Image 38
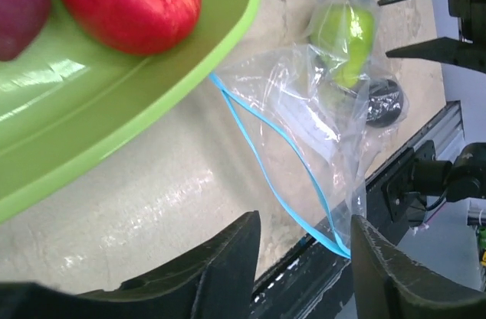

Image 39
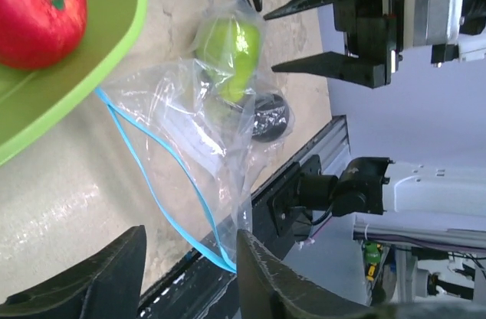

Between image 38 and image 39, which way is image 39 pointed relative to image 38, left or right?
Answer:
right
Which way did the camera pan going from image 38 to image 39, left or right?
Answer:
right
